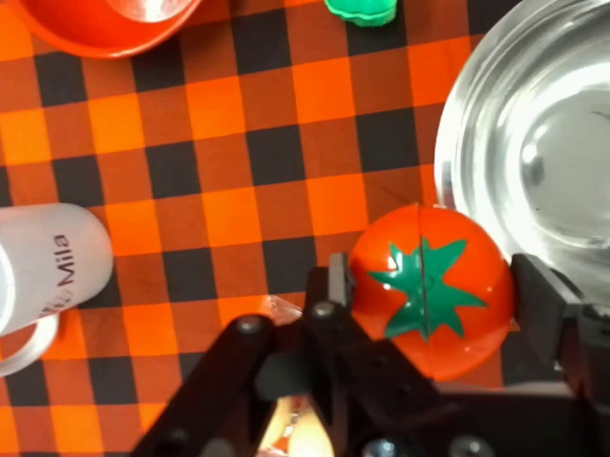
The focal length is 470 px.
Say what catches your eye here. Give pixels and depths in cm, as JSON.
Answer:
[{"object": "tomato", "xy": [431, 298], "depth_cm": 14.5}, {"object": "basin", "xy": [590, 165], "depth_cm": 28.4}]

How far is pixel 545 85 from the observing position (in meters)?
0.277

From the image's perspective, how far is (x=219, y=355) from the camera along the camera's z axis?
0.106 m

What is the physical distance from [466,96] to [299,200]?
0.145 meters

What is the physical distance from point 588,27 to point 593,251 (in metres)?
0.130

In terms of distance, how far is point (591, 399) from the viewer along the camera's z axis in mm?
83

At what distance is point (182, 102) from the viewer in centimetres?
35.3

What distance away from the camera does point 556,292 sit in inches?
5.16

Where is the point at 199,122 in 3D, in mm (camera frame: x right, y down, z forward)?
(-77, -79, 351)

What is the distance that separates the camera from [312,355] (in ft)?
0.381

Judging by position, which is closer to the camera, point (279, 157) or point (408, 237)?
point (408, 237)

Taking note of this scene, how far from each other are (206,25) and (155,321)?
228mm

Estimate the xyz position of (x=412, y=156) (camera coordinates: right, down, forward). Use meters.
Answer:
(0.075, -0.050, 0.317)

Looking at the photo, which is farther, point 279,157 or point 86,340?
point 86,340

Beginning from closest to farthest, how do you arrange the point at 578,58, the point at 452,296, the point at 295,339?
the point at 295,339 → the point at 452,296 → the point at 578,58

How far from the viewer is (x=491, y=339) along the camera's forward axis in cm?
14.7

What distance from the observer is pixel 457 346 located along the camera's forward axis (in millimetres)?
146

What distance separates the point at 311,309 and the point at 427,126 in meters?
0.225
